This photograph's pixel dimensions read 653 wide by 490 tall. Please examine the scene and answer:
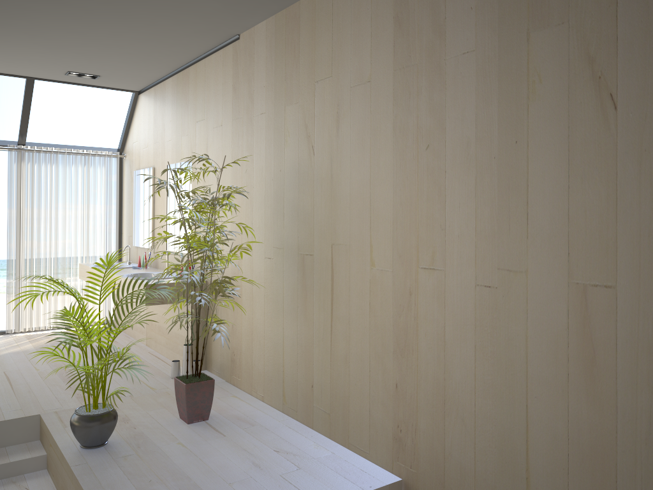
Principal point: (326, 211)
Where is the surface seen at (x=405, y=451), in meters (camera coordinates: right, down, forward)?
(0.40, 1.22, 2.86)

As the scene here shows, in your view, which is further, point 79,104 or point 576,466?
point 79,104

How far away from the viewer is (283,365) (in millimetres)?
3835

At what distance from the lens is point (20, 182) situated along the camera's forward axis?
625 centimetres

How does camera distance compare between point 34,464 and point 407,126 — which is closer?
point 407,126

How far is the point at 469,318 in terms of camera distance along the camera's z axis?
2.53 m

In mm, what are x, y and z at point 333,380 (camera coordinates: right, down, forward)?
(40, 1012, 3371)

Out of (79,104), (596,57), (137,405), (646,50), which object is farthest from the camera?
(79,104)

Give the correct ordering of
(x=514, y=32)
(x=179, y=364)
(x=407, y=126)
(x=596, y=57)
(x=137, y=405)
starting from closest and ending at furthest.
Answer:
(x=596, y=57) < (x=514, y=32) < (x=407, y=126) < (x=137, y=405) < (x=179, y=364)

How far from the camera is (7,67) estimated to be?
17.9 feet

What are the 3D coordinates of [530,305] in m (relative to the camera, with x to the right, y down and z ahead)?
(0.82, 0.38, 2.28)

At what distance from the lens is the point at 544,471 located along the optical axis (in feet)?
7.28

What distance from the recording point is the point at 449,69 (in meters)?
2.64

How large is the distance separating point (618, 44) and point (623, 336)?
3.38 feet

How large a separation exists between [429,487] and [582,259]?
139 centimetres

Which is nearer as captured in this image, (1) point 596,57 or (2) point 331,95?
(1) point 596,57

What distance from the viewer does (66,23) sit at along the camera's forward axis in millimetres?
4203

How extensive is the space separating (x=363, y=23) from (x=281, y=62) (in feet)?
2.92

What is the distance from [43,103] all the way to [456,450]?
52.5ft

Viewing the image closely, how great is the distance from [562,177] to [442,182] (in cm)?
62

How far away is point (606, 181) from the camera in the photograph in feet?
6.67

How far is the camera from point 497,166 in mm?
2422

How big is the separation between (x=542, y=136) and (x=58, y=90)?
16.1 metres
